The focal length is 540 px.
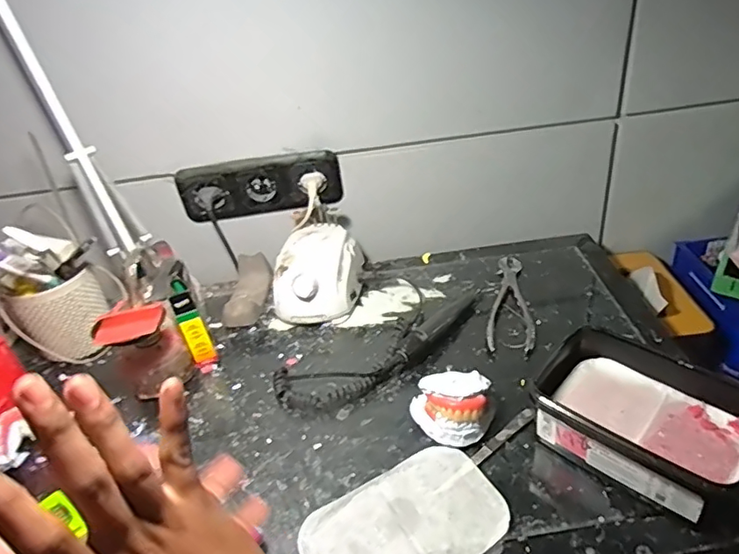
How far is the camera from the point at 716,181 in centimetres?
84.7

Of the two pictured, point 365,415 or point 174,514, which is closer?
point 174,514

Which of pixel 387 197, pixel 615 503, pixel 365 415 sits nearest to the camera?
pixel 615 503

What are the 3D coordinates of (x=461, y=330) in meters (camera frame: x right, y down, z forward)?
(0.116, 0.067, 0.673)

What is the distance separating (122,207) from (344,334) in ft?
1.029

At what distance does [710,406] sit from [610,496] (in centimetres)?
12.9

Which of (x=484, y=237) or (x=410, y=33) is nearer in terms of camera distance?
(x=410, y=33)

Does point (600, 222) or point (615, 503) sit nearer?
point (615, 503)

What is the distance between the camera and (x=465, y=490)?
0.484 meters

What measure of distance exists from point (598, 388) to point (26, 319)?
62.6 cm

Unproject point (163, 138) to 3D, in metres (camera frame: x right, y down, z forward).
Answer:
(-0.257, -0.175, 0.705)

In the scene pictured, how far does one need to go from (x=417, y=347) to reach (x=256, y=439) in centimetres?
19.7

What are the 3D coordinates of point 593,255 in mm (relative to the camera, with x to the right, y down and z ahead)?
(323, -31, 755)

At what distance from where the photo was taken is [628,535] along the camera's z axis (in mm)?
435

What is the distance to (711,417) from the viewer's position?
1.559 feet

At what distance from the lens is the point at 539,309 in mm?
679

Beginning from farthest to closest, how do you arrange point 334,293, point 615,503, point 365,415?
point 334,293
point 365,415
point 615,503

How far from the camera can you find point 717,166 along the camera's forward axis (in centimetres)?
83.9

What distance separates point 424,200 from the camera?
2.588 feet

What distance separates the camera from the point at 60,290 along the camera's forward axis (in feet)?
2.129

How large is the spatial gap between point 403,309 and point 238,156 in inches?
11.83

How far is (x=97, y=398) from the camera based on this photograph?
0.286 metres

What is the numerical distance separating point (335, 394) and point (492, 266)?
307 millimetres
